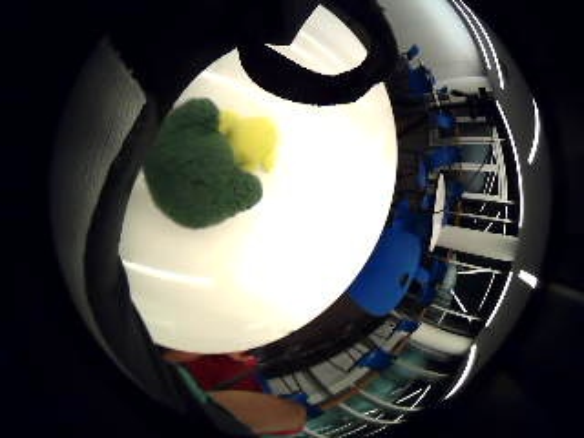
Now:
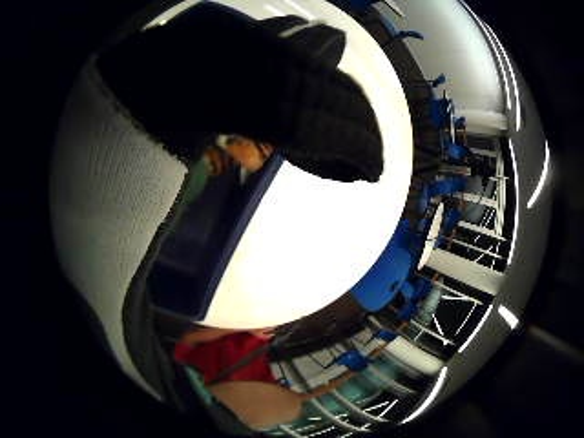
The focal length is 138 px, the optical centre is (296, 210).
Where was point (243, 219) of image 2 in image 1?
moved
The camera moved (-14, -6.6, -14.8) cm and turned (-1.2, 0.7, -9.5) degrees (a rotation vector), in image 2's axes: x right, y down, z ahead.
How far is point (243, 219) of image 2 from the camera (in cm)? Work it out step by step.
Same point in image 1: it moved, so can't triangulate
Depth by eye ≈ 11.5 cm
